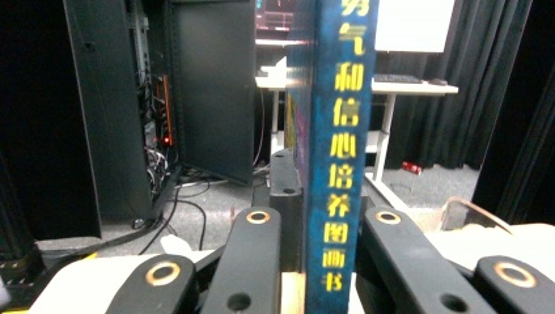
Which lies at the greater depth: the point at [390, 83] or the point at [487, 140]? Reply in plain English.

Between the point at [390, 83] and the point at [487, 140], the greater distance from the camera belongs to the point at [487, 140].

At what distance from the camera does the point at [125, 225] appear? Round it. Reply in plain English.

The distance from the camera to the point at [125, 225] is 1.4 meters.

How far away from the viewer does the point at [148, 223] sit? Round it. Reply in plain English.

The point at [148, 223] appears at a camera distance of 1.5 meters.

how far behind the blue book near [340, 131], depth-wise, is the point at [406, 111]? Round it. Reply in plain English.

The depth of the point at [406, 111] minus the depth of the blue book near [340, 131] comes out to 2.1 meters.

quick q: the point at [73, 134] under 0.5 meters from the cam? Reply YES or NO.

NO

